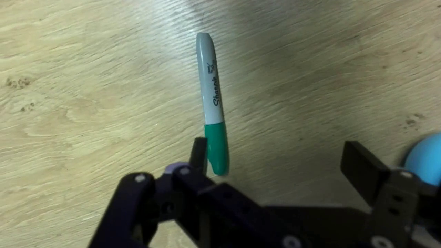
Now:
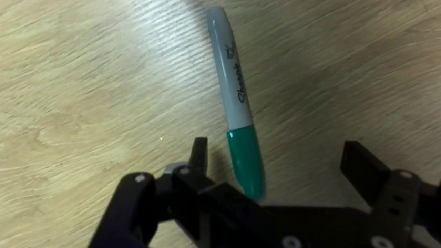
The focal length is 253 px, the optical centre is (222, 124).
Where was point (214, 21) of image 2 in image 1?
[200, 44]
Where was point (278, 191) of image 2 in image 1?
[238, 170]
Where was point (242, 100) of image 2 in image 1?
[216, 104]
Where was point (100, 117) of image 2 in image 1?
[112, 104]
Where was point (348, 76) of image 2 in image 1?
[297, 92]
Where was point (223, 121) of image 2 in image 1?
[203, 116]
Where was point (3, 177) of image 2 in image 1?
[39, 141]
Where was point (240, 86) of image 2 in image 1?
[215, 94]
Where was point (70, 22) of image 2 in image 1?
[94, 31]
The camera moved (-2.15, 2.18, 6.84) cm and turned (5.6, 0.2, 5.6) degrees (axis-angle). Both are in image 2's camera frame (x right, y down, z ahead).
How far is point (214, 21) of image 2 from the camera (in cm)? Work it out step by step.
Match in image 1: (200, 44)
Lens distortion: small
With the camera's turn undone = (200, 44) rotated by (-5.6, -0.2, -5.6) degrees = (193, 73)
Disparity in y = 73 - 21 = 52 px
Pixels from centre = 73 - 124 = -51 px
Depth = (focal length * move down - pixels from centre * move ahead) / disparity = (253 * 2.18 - (-51) * 6.84) / 52 = (551.54 - (-348.84)) / 52 = 900.38 / 52 = 17.3 cm
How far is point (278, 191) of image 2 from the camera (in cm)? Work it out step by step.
Match in image 1: (238, 170)
Lens distortion: small
With the camera's turn undone = (238, 170) rotated by (-5.6, -0.2, -5.6) degrees = (243, 194)
Disparity in x = 243 - 278 = -35 px
Pixels from centre = 243 - 222 = 21 px
Depth = (focal length * move right - pixels from centre * move ahead) / disparity = (253 * (-2.15) - 21 * 6.84) / (-35) = (-543.95 - 143.64) / (-35) = -687.59 / (-35) = 19.6 cm
